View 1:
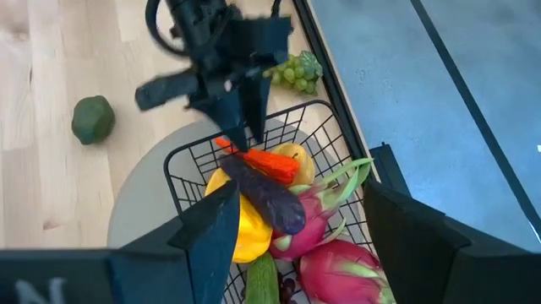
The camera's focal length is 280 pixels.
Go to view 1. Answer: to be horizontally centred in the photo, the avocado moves right.
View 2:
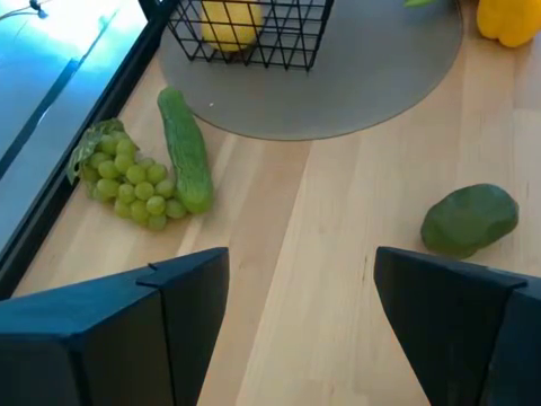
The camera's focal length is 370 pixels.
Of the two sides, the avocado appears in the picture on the right.
